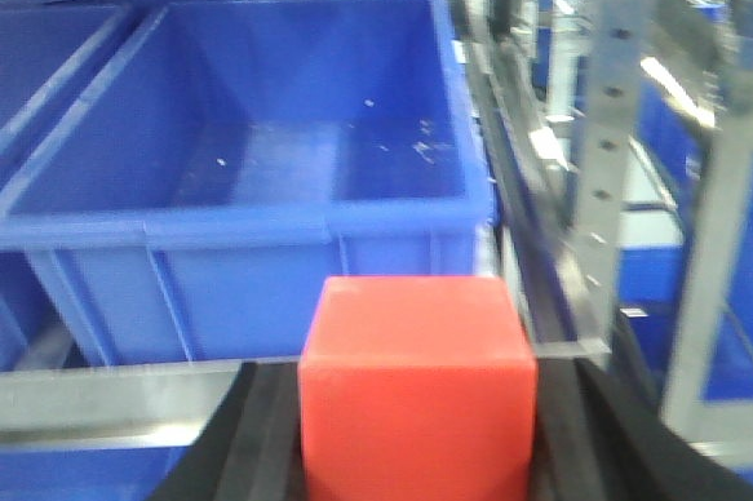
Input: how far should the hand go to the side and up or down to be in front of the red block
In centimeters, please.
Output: Right by 0.0 centimeters; up by 2.3 centimeters.
